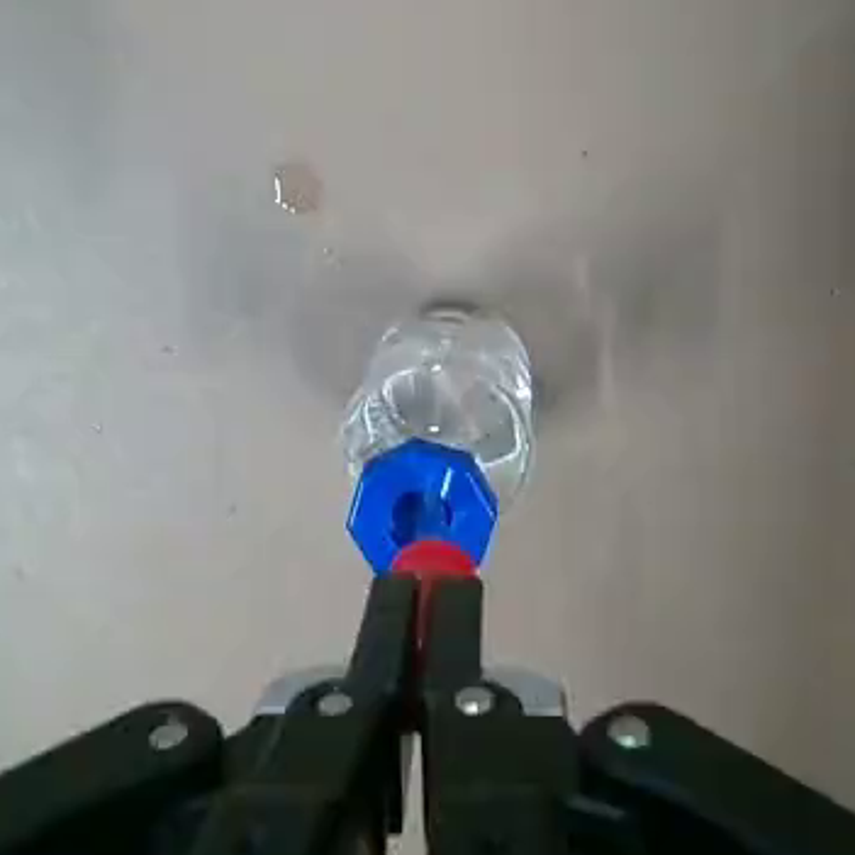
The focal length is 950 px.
tcp to the dropper bottle @ x=444, y=395 along the approach axis, how far
Report lengths in cm.
11 centimetres

